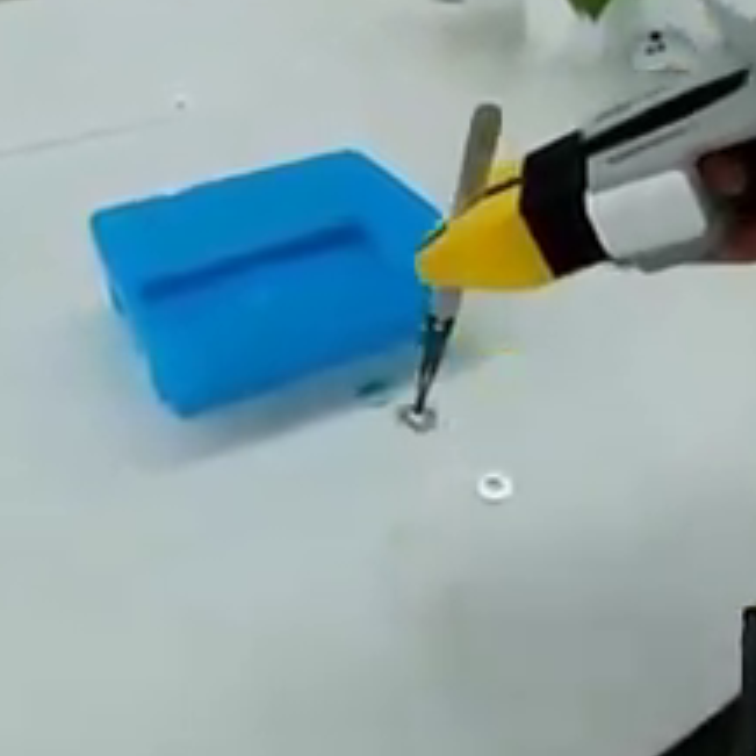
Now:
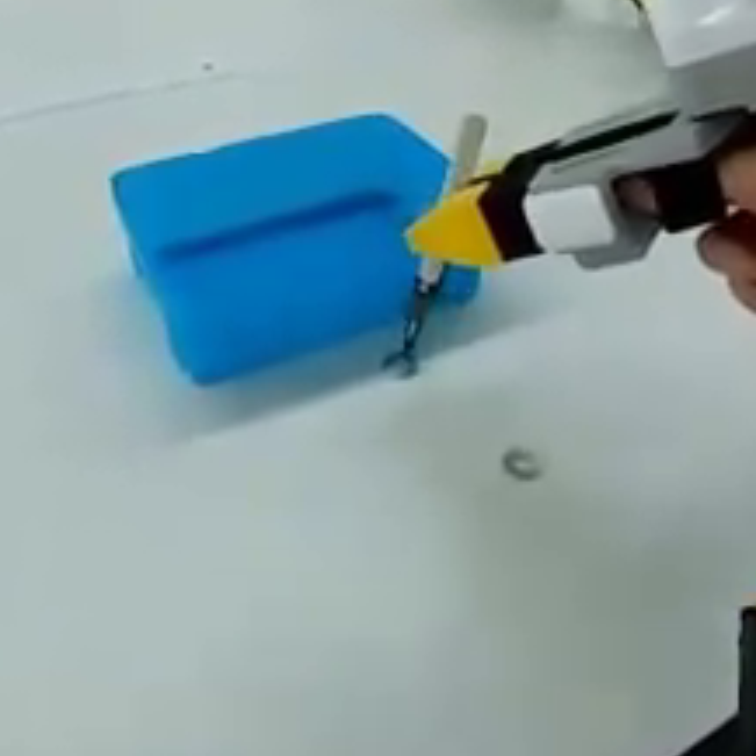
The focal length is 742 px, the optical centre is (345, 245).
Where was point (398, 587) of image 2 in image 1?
[379, 606]
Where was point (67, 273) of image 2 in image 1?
[48, 311]
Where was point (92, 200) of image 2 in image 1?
[70, 238]
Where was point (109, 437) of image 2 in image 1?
[95, 469]
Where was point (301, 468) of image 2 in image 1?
[281, 495]
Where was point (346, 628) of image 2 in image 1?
[330, 647]
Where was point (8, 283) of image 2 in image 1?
out of view
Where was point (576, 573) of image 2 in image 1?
[550, 588]
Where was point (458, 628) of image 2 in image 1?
[438, 644]
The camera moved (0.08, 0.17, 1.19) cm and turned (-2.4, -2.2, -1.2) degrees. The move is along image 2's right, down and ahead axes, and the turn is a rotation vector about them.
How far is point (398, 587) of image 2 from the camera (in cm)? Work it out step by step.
In image 1: (379, 606)
Lens distortion: too large to triangulate
Depth ≈ 24.4 cm
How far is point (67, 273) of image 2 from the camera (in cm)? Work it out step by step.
In image 1: (48, 311)
Lens distortion: too large to triangulate
Depth ≈ 38.7 cm
